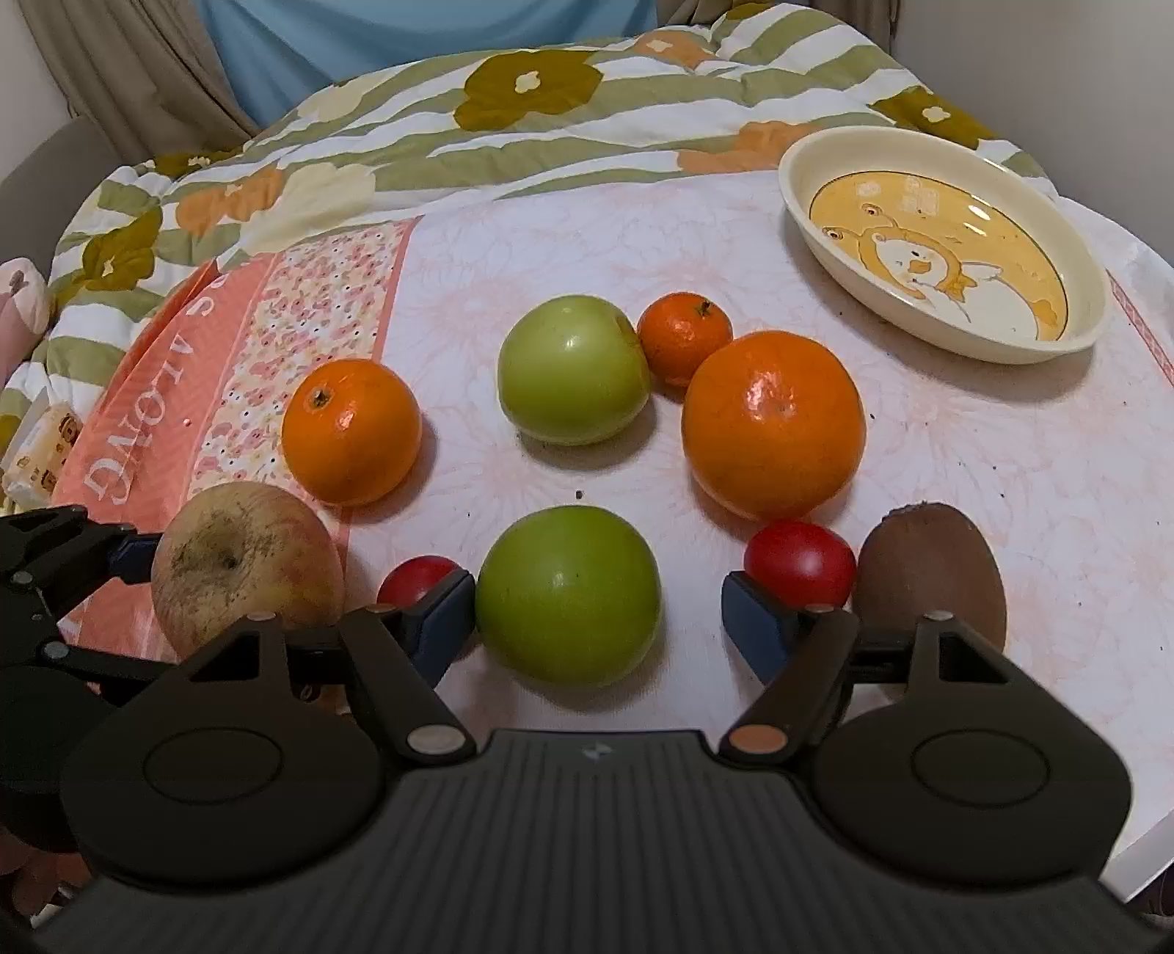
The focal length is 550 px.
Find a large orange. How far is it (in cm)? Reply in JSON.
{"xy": [772, 419], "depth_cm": 15.4}
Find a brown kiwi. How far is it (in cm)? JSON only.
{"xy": [923, 561], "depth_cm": 13.6}
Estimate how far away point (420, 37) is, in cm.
105.0
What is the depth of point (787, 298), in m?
0.238
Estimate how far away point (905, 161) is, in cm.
27.5
